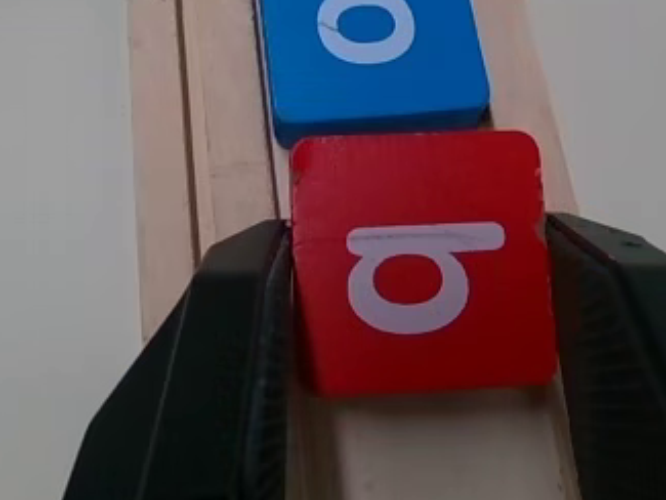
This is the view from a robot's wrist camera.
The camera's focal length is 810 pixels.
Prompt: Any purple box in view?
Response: no

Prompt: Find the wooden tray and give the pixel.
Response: (x=207, y=68)

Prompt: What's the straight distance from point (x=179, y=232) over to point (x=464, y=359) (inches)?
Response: 1.7

